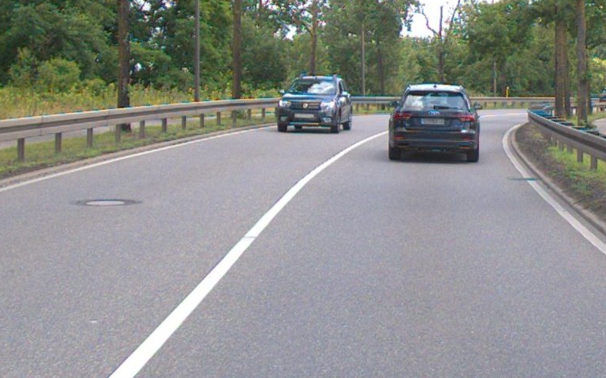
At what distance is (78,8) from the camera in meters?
61.0

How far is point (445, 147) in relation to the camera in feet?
76.7

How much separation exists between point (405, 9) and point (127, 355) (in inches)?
2276

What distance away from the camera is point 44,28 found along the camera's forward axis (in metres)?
57.3

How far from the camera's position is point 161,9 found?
69418 mm

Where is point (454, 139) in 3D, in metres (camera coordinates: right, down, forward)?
(2.80, -0.85, 23.27)

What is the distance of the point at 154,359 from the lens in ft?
23.8

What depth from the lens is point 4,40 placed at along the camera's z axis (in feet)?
215

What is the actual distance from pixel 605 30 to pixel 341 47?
28.8 meters

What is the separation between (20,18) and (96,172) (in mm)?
40619

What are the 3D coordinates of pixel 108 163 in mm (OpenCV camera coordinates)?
(-3347, -440, 22619)

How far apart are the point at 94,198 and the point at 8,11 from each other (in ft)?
148

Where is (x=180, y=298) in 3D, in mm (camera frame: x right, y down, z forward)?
(-868, 739, 9348)

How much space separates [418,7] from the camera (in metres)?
66.9

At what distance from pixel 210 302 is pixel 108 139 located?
20212 millimetres

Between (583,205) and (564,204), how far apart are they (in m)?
0.70

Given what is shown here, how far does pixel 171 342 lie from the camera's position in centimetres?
779

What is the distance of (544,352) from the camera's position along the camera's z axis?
7.42 metres
